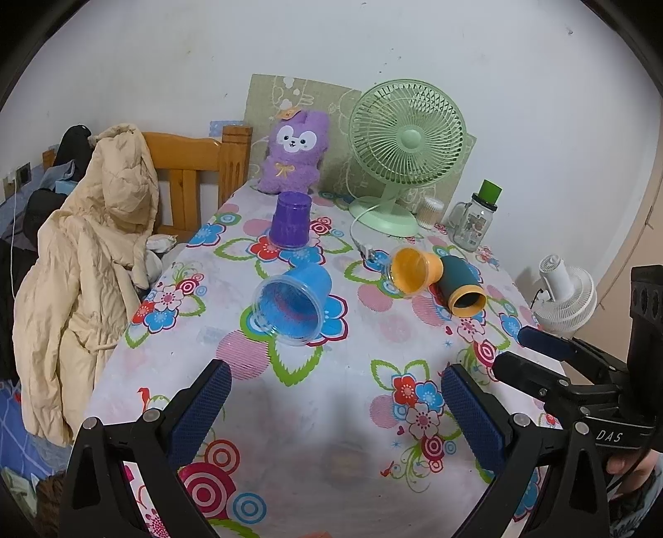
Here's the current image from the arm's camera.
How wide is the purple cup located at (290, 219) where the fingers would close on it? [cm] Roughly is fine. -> 6 cm
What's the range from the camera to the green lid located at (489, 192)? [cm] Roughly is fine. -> 50 cm
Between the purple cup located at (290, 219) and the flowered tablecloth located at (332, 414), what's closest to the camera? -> The flowered tablecloth
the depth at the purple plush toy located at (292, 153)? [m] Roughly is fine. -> 0.49 m
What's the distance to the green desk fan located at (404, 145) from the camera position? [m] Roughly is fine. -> 0.37 m
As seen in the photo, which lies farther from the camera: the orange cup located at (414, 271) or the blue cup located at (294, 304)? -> The orange cup
